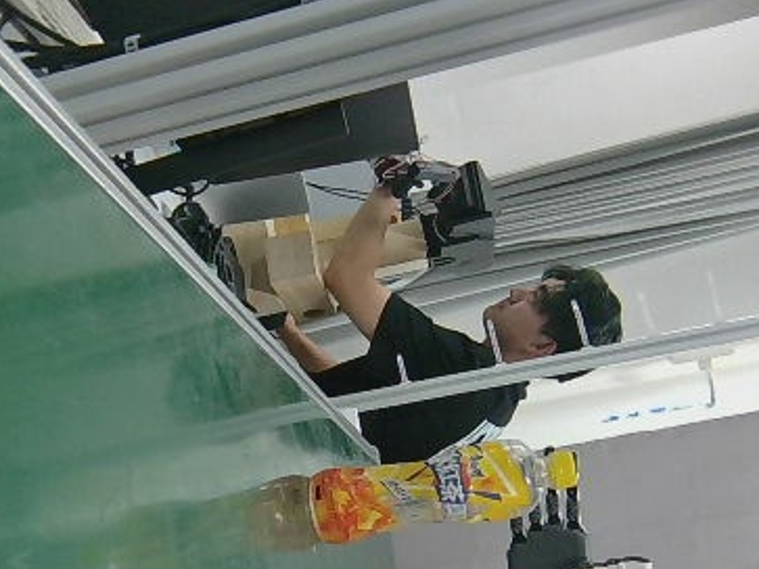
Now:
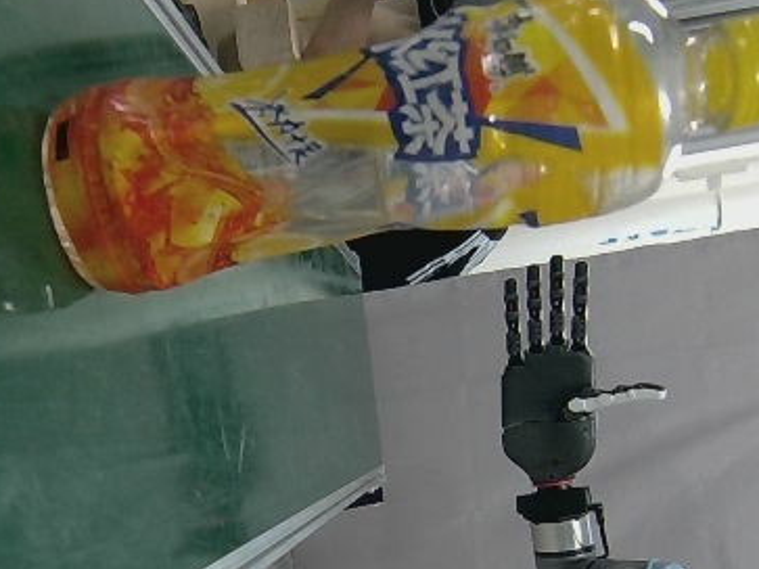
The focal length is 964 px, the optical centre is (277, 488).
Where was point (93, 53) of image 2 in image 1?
[200, 361]
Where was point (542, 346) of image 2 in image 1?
[541, 525]
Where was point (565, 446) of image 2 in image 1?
out of view
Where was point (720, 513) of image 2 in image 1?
out of view
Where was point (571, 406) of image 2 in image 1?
out of view
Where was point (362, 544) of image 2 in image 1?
out of view
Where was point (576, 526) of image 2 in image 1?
out of view
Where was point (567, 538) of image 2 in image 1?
out of view
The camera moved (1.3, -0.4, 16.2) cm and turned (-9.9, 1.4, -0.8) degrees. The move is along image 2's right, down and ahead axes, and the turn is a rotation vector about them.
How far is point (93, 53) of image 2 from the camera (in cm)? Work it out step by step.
Same point in image 1: (200, 361)
Lens distortion: small
Corrected for the turn = (200, 361) rotated by (9.9, -1.4, 0.8) degrees = (176, 184)
Shift in y = 184 − 53 = 131 px
Pixels from centre = 184 − 488 = -304 px
Depth = (focal length × move down − pixels from centre × move ahead) / shift = (964 × (-0.4) − (-304) × 16.2) / 131 = (-385.6 − (-4924.8)) / 131 = 4539.2 / 131 = 34.7 cm
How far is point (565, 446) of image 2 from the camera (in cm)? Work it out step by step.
Same point in image 1: out of view, so can't triangulate
Depth ≈ 115.1 cm
